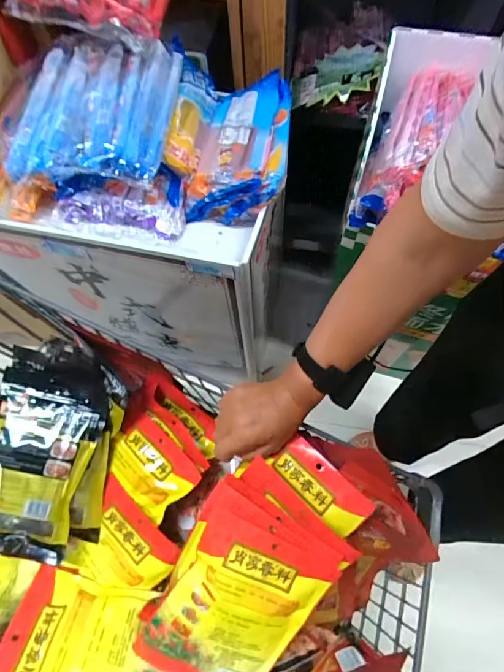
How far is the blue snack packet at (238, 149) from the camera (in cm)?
68.1
